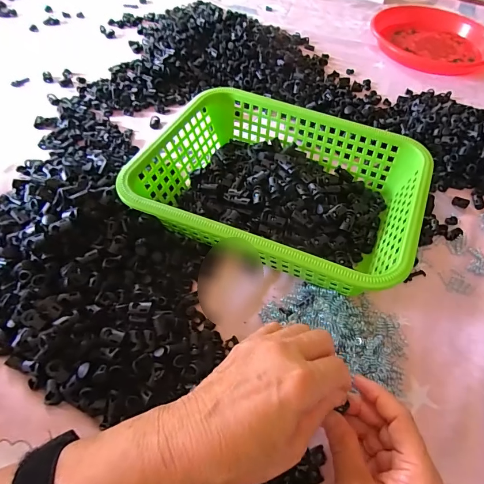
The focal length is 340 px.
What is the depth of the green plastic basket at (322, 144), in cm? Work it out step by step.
Edges: (123, 167), (414, 264)
Physical size ≈ 35.9 cm
Apparent size = √((414 − 123)² + (264 − 167)²) = 307 px
Distance = focal length × physical size ÷ apparent size = 340 × 35.9 ÷ 307 = 39.8 cm
